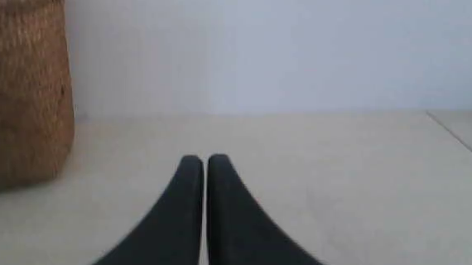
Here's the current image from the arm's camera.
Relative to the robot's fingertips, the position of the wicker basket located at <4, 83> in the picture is higher.
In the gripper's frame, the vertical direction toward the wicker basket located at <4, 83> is down.
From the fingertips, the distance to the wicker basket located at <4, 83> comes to 0.420 m.
